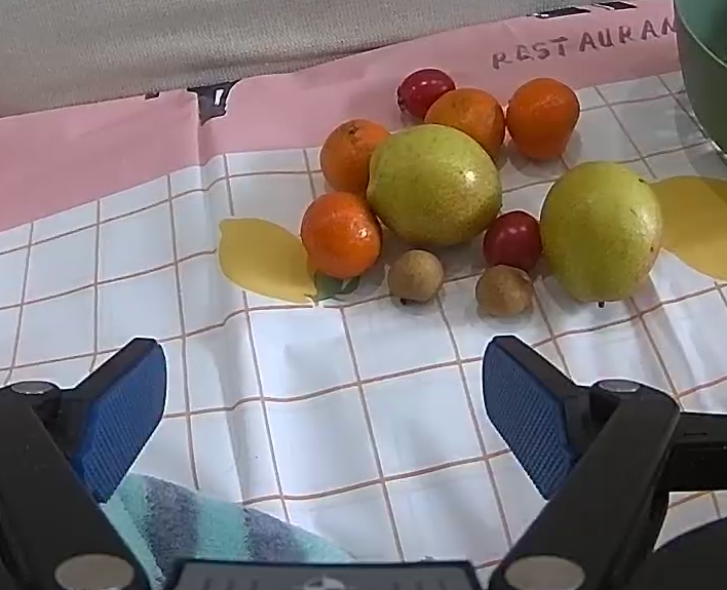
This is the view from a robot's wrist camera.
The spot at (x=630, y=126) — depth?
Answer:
446 mm
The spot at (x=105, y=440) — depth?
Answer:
109 mm
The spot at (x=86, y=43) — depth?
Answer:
521 mm
